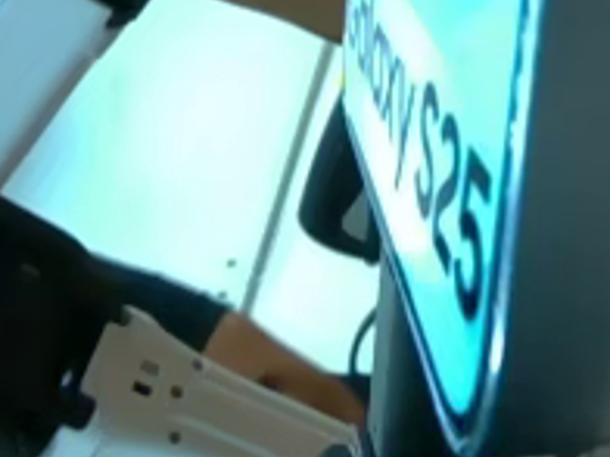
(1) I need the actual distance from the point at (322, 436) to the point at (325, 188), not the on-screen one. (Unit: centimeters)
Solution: 104.5 centimeters.
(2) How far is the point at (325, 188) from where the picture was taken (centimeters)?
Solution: 146.5 centimeters.
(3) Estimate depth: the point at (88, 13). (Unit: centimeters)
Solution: 24.4 centimeters.
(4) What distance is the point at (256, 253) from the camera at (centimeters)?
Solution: 307.4 centimeters.
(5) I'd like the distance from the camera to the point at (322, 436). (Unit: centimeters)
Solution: 43.1 centimeters.
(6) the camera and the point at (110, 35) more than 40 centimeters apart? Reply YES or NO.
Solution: NO.
